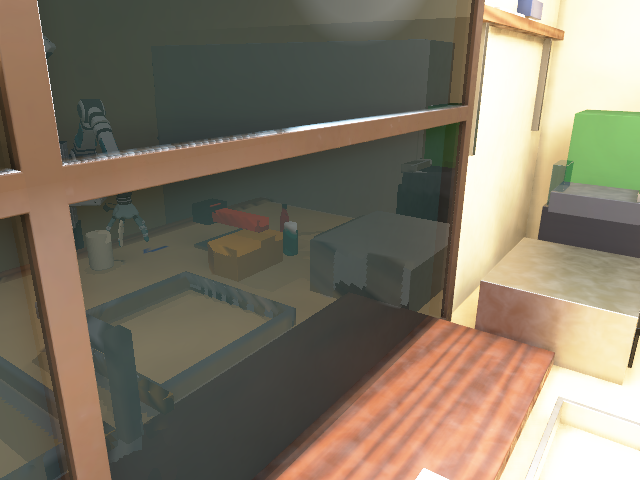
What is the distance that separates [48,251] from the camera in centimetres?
49.8

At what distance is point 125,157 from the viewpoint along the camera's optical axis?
54.9 centimetres

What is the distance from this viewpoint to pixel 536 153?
8.343 feet

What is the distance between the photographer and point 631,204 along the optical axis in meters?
1.771

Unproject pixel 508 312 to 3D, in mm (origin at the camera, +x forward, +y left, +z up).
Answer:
(1453, -545, -210)

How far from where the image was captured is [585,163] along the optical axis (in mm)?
2106

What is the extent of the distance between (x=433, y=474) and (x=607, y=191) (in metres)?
1.670

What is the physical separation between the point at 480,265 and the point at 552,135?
2.940ft

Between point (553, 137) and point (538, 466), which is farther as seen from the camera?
point (553, 137)

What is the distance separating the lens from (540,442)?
3.392 ft

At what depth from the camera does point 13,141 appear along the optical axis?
45.6cm

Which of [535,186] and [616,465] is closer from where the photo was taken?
[616,465]

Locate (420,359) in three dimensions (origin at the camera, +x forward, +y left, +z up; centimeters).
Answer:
(136.2, -27.2, -32.4)

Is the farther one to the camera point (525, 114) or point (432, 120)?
point (525, 114)

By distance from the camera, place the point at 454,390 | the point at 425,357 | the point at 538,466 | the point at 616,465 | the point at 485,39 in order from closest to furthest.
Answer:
the point at 538,466 < the point at 616,465 < the point at 454,390 < the point at 425,357 < the point at 485,39

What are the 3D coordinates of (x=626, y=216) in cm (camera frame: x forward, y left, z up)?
(178.9, -109.1, 8.4)

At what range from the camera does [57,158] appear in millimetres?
488

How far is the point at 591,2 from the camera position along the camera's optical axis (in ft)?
7.429

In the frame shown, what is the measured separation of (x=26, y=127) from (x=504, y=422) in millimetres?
1078

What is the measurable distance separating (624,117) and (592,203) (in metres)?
0.431

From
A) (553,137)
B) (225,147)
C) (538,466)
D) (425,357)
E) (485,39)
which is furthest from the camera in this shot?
(553,137)

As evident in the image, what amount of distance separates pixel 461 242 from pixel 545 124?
109.2cm

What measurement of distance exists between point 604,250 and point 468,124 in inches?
33.36
